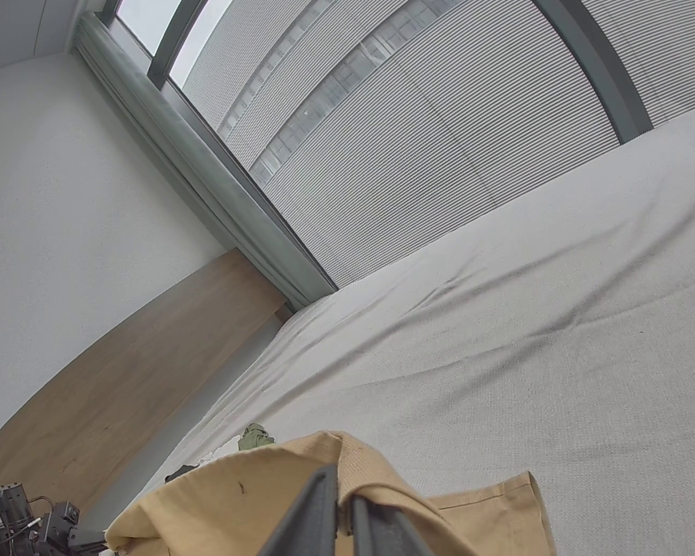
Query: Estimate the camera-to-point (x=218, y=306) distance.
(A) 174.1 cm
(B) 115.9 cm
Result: (B)
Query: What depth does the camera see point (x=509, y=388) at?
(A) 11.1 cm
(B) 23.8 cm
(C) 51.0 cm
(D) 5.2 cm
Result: (B)
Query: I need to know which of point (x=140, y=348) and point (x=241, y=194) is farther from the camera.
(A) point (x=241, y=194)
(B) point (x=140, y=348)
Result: (A)
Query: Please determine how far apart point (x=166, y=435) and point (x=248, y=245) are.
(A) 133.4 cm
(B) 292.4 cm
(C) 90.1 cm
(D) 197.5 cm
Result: (C)
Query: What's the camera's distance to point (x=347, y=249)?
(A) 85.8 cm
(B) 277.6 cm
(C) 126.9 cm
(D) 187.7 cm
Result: (C)
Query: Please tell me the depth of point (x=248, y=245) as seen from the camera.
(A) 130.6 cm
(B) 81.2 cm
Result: (A)
